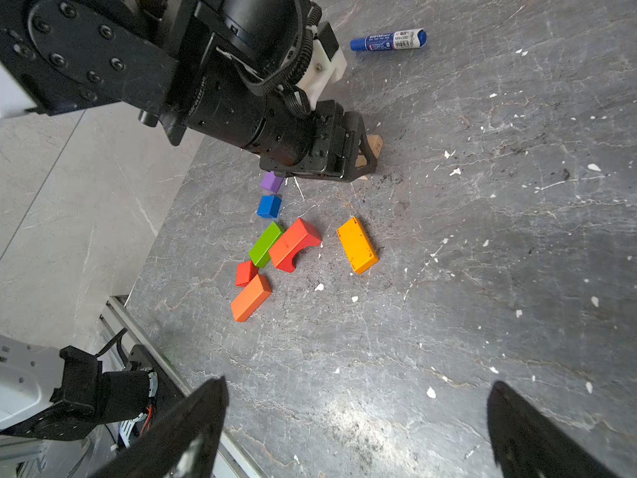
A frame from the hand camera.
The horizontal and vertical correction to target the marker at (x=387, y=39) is 50 millimetres to the right and 154 millimetres up.
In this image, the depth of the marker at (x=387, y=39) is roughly 379 millimetres.
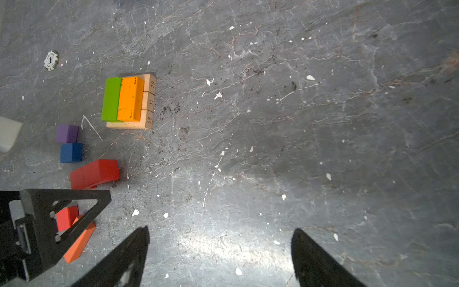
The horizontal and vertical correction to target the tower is 122 millimetres to the left and 35 millimetres up.
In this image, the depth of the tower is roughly 224 millimetres.
